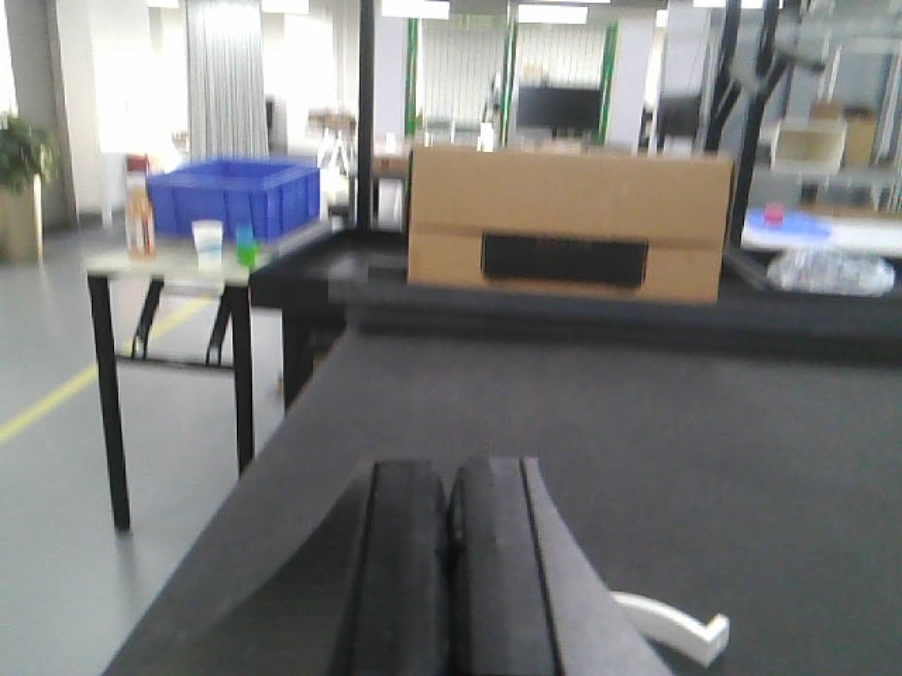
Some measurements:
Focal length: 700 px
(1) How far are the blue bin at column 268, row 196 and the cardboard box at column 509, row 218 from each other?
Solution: 0.83 m
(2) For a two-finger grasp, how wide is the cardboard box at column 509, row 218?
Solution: 0.20 m
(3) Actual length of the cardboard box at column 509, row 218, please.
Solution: 0.46 m
